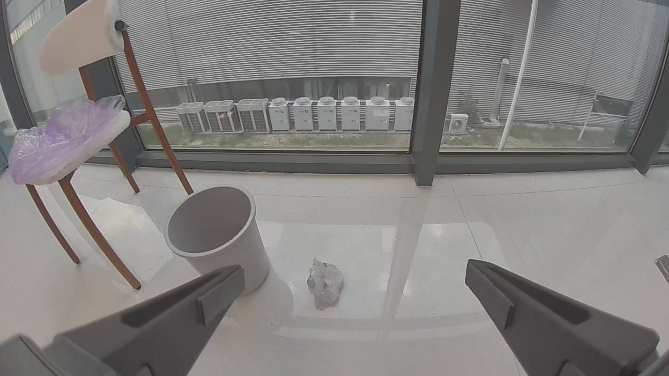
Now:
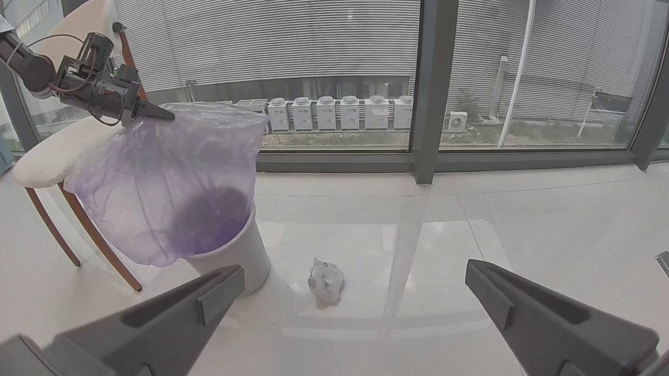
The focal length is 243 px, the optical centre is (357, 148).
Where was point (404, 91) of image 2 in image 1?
[405, 92]
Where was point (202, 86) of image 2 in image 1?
[203, 85]
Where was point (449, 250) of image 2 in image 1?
[449, 252]
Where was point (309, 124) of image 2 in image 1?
[310, 125]
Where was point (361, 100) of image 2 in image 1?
[362, 101]
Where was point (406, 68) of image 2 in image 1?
[407, 69]
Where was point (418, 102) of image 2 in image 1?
[419, 104]
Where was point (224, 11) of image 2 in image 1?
[226, 10]
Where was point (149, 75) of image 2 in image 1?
[150, 74]
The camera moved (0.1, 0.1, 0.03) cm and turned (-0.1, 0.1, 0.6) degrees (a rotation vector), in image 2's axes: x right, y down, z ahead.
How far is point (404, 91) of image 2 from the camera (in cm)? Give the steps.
In image 1: (405, 92)
Lens distortion: small
With the camera's turn undone = (405, 92) rotated by (0.1, -0.1, -0.6) degrees = (404, 91)
Shift in x = 404 − 404 = 0 px, too small to triangulate
Depth by eye ≈ 91.4 cm
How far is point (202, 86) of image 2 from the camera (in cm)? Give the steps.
In image 1: (203, 85)
Lens distortion: too large to triangulate
Depth by eye ≈ 91.6 cm
